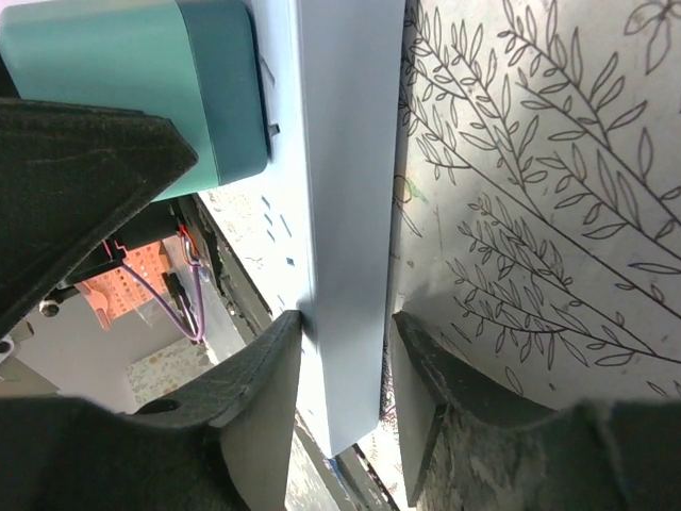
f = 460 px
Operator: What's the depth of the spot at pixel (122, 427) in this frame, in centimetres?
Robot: Approximately 4 centimetres
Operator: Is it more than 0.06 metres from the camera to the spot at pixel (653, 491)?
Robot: No
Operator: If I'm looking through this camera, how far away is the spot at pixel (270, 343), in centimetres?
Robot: Approximately 11 centimetres
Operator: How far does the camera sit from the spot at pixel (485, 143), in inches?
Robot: Approximately 4 inches
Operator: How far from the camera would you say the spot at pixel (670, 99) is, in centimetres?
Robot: Approximately 6 centimetres
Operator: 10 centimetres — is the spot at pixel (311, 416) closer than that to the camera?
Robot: No
